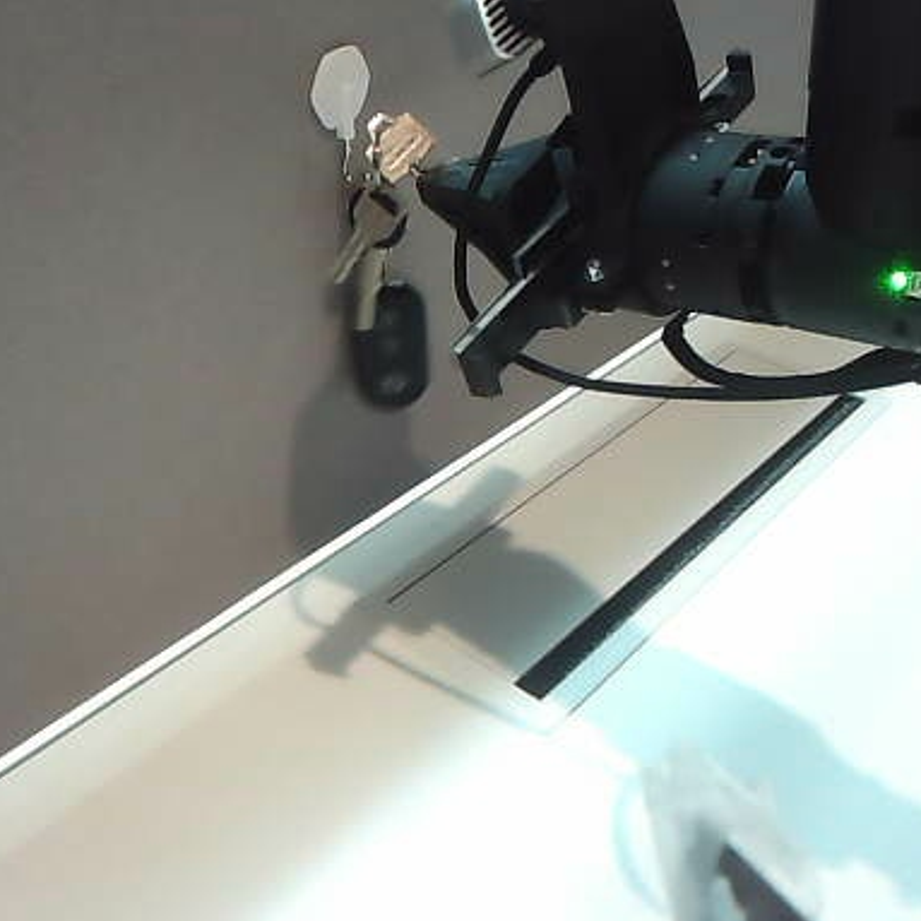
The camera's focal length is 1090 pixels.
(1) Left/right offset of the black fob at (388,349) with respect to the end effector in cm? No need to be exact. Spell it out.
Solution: Right two centimetres
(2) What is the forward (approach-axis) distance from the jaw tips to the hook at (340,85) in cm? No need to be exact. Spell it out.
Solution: Thirty-seven centimetres
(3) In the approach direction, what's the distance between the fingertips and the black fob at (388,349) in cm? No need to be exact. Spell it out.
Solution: Thirty-nine centimetres
